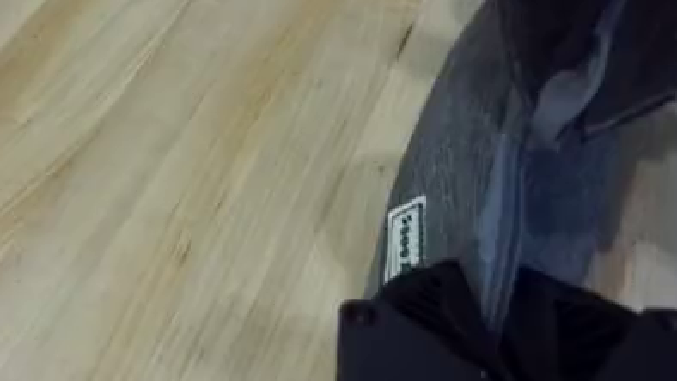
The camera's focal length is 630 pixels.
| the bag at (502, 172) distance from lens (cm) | 19.3 |
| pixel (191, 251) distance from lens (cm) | 28.6 |
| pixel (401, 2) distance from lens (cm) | 38.1 |
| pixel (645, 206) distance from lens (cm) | 28.9 |
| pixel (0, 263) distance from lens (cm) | 28.7 |
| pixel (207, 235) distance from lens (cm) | 29.1 |
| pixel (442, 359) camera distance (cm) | 14.5 |
